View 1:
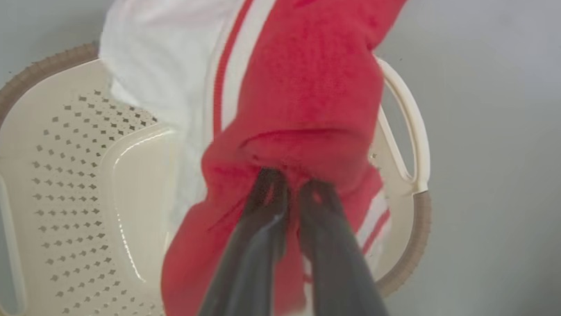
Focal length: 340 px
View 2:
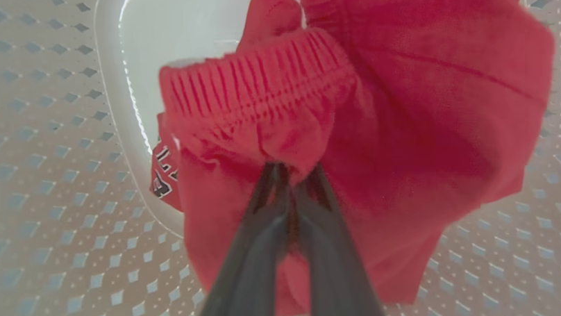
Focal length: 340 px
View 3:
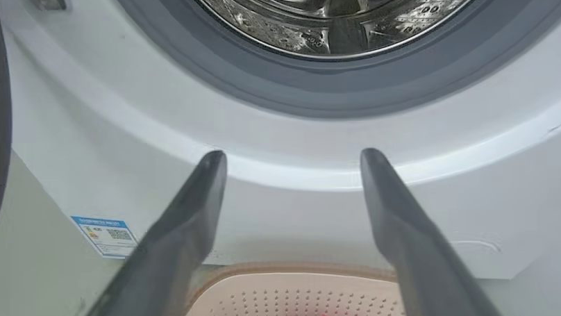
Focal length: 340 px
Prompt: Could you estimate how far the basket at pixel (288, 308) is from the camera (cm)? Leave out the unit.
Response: 43.9

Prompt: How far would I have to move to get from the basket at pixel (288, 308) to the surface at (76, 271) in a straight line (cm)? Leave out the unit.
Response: 33.6

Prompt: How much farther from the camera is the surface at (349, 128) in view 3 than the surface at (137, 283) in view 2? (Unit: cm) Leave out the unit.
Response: 13.4

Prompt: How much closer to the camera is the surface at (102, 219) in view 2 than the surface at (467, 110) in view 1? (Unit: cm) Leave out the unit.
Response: 25.5

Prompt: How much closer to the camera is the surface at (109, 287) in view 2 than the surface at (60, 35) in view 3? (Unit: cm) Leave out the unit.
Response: 9.7

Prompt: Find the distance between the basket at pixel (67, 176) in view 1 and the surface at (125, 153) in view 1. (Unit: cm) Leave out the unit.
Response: 7.7

